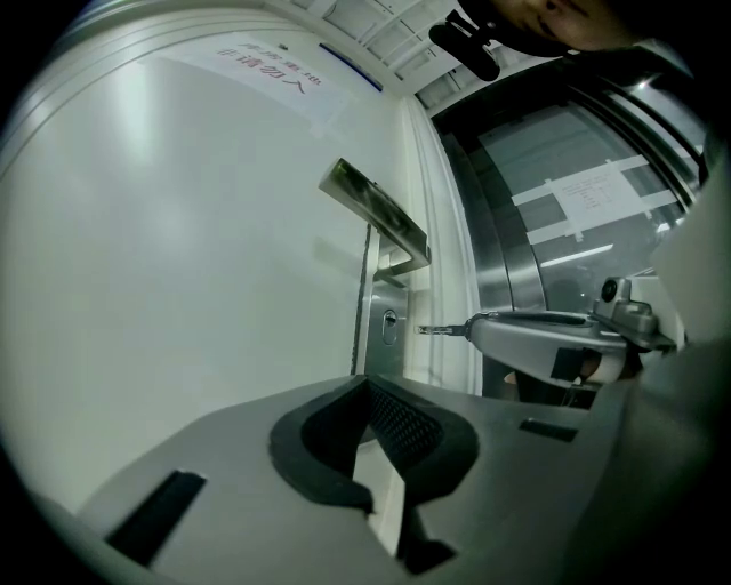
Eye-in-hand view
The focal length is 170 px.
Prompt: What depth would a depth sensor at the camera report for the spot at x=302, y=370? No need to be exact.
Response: It's about 12 cm away.

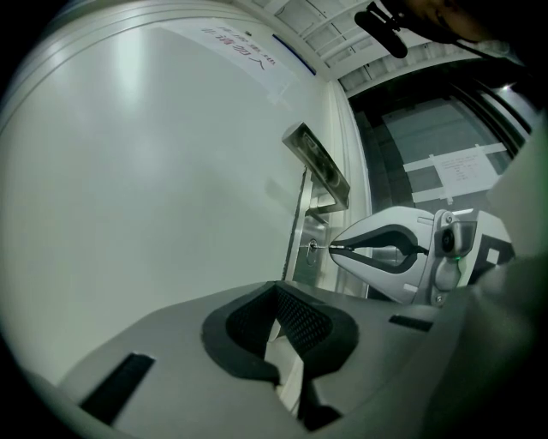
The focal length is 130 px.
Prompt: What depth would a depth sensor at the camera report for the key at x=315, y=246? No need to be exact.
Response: It's about 18 cm away.

